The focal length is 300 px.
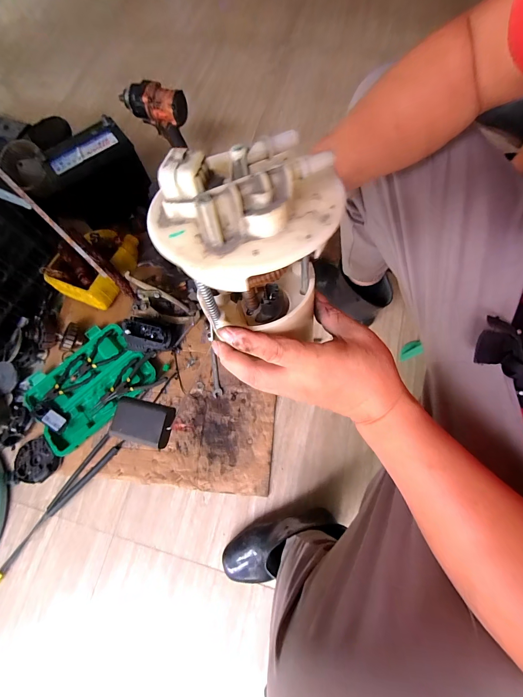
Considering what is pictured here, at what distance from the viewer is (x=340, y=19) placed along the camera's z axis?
4.158ft

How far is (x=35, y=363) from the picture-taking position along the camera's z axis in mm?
825

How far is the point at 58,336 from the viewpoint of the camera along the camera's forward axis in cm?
80.7

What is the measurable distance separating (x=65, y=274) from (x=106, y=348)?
23.0 centimetres

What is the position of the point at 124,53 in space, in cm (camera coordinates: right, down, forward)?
(-54.8, -118.0, 118.8)

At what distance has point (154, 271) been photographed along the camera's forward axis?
88.4cm

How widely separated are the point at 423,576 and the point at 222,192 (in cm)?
31.5

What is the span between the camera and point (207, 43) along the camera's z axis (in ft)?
3.97

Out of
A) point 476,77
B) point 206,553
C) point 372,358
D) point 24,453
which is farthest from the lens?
point 24,453

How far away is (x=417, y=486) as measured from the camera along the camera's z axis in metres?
0.23

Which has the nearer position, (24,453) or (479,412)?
(479,412)

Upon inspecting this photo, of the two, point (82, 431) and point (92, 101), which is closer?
point (82, 431)

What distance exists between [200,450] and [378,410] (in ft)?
1.88

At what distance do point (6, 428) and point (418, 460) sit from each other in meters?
0.97

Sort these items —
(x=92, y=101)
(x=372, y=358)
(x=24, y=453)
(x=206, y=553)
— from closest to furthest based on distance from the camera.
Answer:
(x=372, y=358)
(x=206, y=553)
(x=24, y=453)
(x=92, y=101)

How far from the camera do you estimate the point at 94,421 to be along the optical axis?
0.75m

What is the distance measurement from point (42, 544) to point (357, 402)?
34.13 inches

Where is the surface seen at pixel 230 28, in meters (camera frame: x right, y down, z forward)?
(-0.132, -1.360, 1.259)

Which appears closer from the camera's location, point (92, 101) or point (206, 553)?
point (206, 553)

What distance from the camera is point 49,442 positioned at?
73.6 cm

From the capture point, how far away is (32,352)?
0.81m

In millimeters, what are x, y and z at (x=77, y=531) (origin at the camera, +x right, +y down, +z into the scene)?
(-439, 435, 706)

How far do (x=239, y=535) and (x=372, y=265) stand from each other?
2.117 ft
